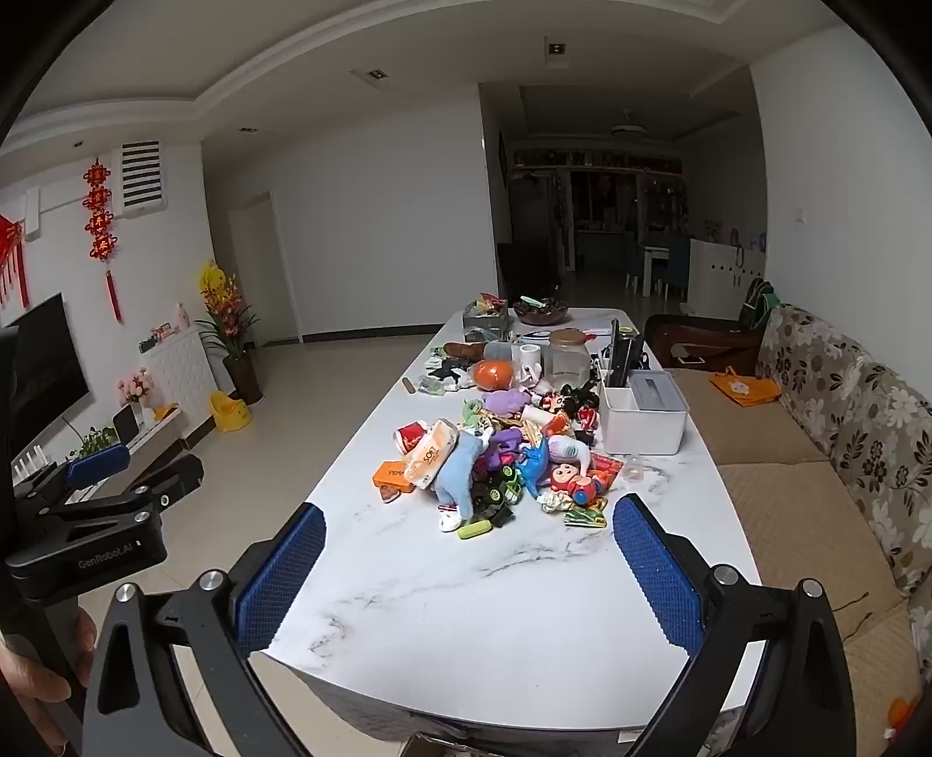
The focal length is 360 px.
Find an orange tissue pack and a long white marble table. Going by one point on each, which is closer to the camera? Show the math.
Orange tissue pack: at (430, 455), depth ~ 55.9 cm
Long white marble table: at (466, 600), depth ~ 42.6 cm
Compare the depths: 42.6 < 55.9
Closer: long white marble table
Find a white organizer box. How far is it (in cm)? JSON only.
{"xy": [644, 417], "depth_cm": 59.9}
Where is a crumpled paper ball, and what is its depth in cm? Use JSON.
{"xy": [554, 499], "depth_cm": 53.4}
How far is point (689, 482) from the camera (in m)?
0.555
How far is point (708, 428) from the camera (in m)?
1.242
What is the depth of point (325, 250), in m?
3.363
